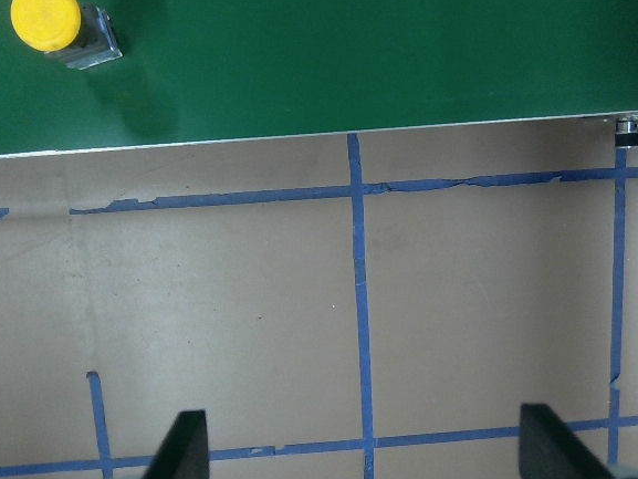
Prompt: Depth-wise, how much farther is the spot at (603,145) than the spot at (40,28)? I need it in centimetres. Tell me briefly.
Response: The spot at (603,145) is farther from the camera than the spot at (40,28) by 15.4cm.

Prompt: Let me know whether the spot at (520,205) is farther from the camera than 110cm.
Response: No

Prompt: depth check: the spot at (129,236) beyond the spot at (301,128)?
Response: Yes

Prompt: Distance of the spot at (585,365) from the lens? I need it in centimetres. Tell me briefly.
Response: In camera coordinates, the spot at (585,365) has a depth of 48.9cm.

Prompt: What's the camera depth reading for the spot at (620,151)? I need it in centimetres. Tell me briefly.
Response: The spot at (620,151) is at a depth of 45.7cm.

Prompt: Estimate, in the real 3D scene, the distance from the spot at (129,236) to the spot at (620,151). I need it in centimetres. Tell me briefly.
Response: The estimated distance from the spot at (620,151) to the spot at (129,236) is 44.3cm.

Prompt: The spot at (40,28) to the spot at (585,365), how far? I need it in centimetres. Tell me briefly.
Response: The distance of the spot at (40,28) from the spot at (585,365) is about 51.9cm.

